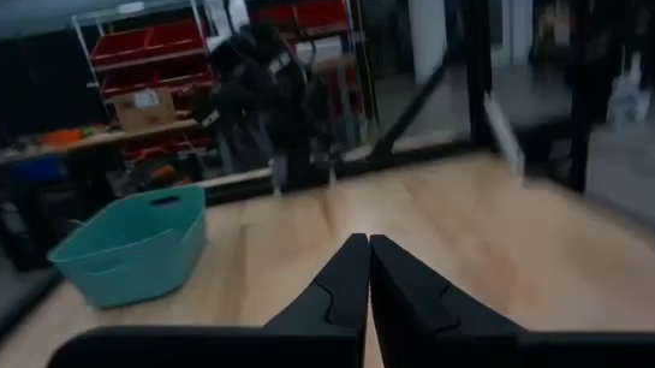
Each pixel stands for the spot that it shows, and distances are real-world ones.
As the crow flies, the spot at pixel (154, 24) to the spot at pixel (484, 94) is 13.0 feet.
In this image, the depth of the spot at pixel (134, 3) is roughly 13.2 feet.
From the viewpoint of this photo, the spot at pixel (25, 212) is 8.6 feet away.
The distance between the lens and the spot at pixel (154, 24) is 12.7 feet.
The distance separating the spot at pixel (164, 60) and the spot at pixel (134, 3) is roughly 2.7 feet.
